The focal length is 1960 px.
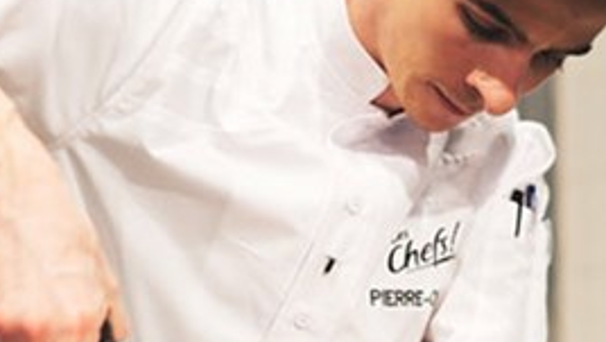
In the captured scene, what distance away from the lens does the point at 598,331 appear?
3195 mm

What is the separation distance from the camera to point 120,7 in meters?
1.64

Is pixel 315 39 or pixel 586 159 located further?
pixel 586 159

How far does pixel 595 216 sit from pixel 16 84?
170 centimetres

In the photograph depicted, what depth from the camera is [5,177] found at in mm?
1340

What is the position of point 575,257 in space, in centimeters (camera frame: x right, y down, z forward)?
(44, 14, 315)

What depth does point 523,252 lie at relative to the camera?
173cm

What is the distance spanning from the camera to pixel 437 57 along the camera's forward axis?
1.57m

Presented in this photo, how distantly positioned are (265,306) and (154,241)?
11cm

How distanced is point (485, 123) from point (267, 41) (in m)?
0.21

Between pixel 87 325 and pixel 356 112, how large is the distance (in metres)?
0.50

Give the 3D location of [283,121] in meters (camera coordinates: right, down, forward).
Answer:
(-0.02, -0.04, 1.70)

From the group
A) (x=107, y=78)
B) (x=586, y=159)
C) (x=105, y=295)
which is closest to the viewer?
(x=105, y=295)

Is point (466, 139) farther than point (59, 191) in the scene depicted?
Yes

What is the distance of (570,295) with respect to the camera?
3.16 metres

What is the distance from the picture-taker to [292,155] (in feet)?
5.58

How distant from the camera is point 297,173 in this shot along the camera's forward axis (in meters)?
1.70

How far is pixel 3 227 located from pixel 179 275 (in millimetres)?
412

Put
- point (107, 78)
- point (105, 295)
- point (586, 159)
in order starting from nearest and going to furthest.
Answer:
1. point (105, 295)
2. point (107, 78)
3. point (586, 159)

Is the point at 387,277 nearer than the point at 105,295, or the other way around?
the point at 105,295

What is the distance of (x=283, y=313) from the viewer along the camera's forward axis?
170 centimetres

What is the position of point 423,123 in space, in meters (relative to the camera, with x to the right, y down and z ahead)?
(0.10, -0.04, 1.64)
